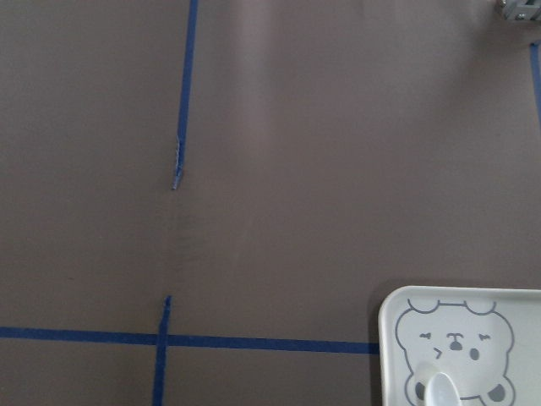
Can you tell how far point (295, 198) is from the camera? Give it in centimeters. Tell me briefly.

The range from the camera to point (295, 198) is 40.8 centimeters.

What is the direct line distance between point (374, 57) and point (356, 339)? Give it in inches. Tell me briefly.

Taking depth into account, point (374, 57) and point (356, 339) are 12.2 inches apart.

